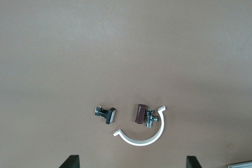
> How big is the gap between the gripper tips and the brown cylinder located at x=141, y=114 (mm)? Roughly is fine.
roughly 426 mm
